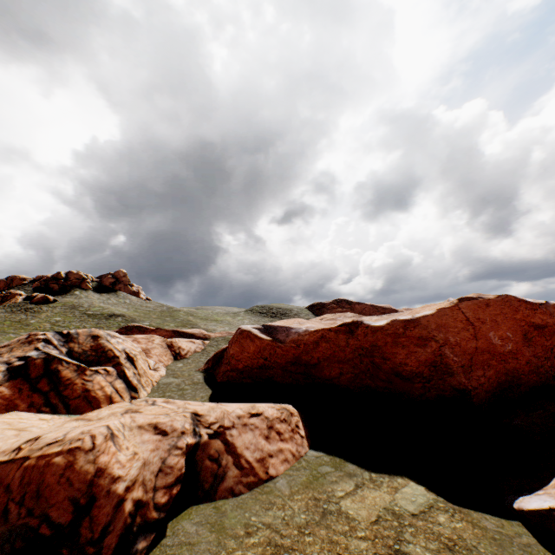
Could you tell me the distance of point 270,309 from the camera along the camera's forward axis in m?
72.1

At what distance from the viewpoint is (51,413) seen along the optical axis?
1744 cm

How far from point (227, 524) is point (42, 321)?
51.4 metres

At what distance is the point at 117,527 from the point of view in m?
9.54

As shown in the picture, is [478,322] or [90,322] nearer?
[478,322]

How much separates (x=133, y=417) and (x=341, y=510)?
10.5 metres

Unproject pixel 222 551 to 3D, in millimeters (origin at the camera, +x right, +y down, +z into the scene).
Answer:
(-2009, 10014, 10125)

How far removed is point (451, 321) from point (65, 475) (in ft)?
81.1

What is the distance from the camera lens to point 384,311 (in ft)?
226

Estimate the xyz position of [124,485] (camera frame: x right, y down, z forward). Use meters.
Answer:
(-5.64, 7.66, 10.23)

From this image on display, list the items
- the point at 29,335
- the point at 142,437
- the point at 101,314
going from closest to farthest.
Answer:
the point at 142,437 < the point at 29,335 < the point at 101,314

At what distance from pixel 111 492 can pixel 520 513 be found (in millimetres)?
16757

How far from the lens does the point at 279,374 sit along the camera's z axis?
26719 mm

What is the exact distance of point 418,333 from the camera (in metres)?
21.8

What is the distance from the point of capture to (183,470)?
12133mm

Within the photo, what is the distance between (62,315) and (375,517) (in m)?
58.6

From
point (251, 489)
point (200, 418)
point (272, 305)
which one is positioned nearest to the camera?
point (251, 489)

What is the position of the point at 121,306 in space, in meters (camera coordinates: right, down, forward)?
(-36.01, 6.72, 64.19)

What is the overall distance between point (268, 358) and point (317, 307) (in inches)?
1944

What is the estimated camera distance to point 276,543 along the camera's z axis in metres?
10.7

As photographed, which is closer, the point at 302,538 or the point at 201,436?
the point at 302,538

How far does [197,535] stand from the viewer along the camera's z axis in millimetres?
10648

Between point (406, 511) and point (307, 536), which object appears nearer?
point (307, 536)
